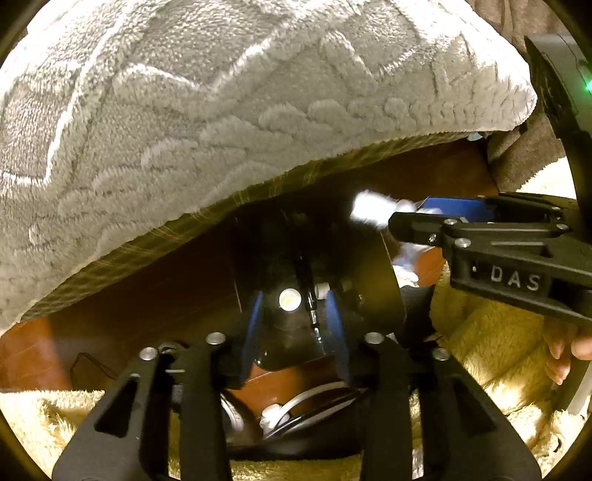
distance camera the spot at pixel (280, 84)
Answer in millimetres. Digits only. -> 108
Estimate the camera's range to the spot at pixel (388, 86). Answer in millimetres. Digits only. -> 138
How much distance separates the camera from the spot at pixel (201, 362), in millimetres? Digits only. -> 65
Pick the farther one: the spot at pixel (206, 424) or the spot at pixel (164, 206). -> spot at pixel (164, 206)
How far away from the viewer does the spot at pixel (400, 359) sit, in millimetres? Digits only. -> 68
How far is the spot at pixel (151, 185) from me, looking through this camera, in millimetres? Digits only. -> 124
